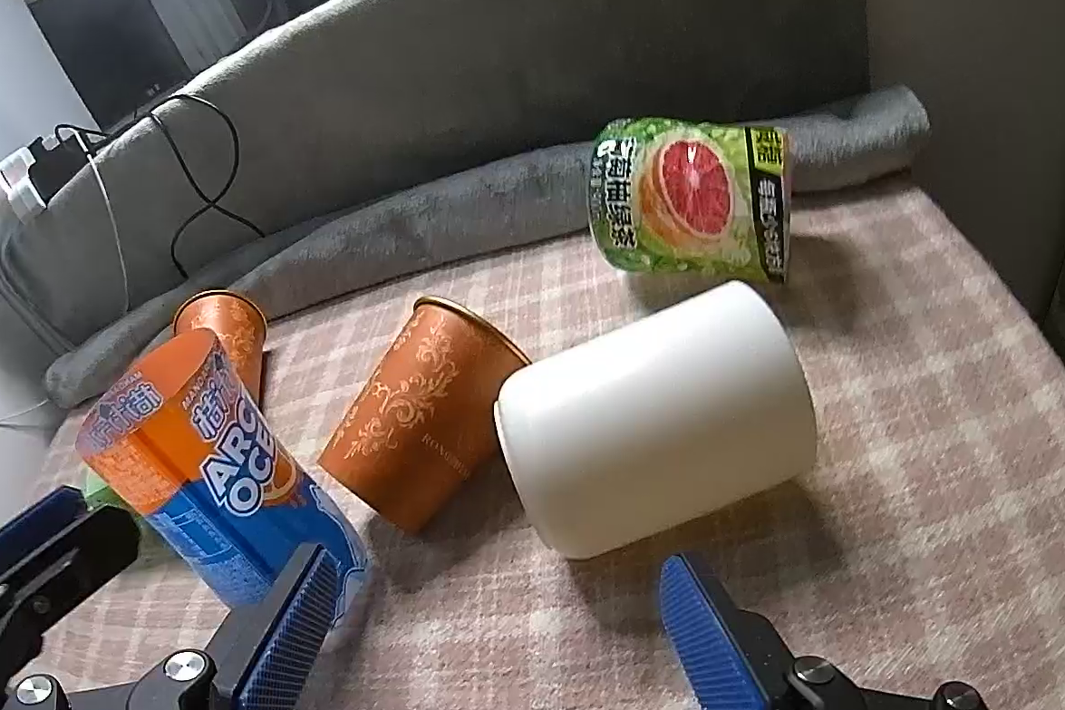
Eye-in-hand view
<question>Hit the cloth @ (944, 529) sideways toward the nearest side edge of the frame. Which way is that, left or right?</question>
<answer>Right.</answer>
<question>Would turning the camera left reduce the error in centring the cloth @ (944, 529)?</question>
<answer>No.</answer>
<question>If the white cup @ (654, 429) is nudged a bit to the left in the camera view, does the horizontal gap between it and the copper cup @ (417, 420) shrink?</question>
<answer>Yes.</answer>
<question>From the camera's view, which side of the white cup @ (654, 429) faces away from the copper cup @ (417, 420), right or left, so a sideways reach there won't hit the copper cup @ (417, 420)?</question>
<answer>Right.</answer>
